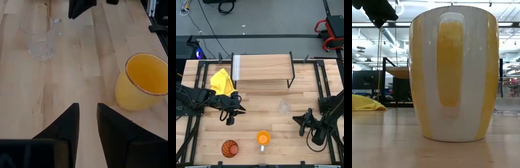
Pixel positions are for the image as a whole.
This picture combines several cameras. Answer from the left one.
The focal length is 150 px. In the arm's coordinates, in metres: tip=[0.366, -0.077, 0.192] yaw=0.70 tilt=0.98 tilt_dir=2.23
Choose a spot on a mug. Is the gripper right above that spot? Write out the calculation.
Mug: pixel (145, 82)
Going straight down, the gripper lands at: (75, 161)
Error right in the picture ≈ 0.141 m
Error up in the picture ≈ 0.141 m
Picture right, in the arm's axes = (cos(yaw), sin(yaw)) = (cos(0.70), sin(0.70)) = (0.765, 0.644)
Picture up, in the arm's axes = (-sin(yaw), cos(yaw)) = (-0.644, 0.765)
Move = error right × picture right + error up × picture up = 0.141 × (0.765, 0.644) + 0.141 × (-0.644, 0.765) = (0.017, 0.199) m
New position = tip + move = (0.366, -0.077) + (0.017, 0.199) = (0.383, 0.122) m
Length of the move = √(0.017² + 0.199²) = 0.200 m
Lined up (within 0.02 m)? 0.200 ≥ 0.02, so no
